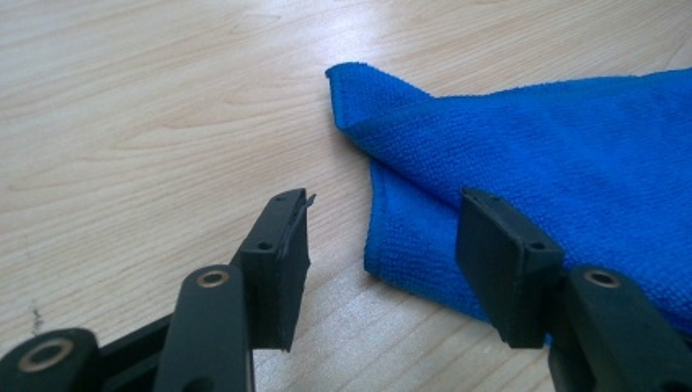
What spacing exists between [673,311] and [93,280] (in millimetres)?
181

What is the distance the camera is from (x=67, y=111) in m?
0.166

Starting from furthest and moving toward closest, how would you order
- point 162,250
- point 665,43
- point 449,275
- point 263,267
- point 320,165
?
point 665,43 → point 320,165 → point 162,250 → point 449,275 → point 263,267

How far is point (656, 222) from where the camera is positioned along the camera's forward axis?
0.441 ft

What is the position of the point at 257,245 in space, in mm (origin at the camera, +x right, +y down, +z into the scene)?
(-18, 10, 73)

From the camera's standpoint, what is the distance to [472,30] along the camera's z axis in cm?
21.1

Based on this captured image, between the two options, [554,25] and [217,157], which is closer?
[217,157]

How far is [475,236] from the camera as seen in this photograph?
88mm

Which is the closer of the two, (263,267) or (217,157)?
(263,267)

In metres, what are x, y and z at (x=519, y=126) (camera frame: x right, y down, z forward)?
(0.072, -0.029, 0.147)

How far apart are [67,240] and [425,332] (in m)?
0.136

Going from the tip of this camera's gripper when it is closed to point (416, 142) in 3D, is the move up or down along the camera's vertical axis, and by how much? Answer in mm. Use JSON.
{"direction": "up", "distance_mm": 27}

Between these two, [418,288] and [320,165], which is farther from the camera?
[320,165]

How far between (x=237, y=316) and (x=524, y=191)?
106 mm

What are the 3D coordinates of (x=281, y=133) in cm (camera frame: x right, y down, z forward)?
(-3.0, -2.9, 16.4)

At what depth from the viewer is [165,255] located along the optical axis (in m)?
0.131

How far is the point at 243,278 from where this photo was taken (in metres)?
0.070

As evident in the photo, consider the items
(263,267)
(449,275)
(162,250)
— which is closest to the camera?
(263,267)

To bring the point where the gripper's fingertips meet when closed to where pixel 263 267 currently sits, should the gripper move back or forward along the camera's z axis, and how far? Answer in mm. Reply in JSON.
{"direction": "back", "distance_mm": 43}

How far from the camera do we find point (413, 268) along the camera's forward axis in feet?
0.386

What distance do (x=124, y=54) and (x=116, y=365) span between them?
7.24 inches

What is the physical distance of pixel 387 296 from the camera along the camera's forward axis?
126 mm

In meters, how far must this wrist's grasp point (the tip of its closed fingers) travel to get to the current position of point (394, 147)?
0.030

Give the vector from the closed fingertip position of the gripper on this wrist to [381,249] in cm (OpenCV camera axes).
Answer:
(0.2, 1.0, 0.6)

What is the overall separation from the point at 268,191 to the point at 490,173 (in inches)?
3.39

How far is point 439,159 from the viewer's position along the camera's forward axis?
12.5 cm

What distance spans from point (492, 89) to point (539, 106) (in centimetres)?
3.6
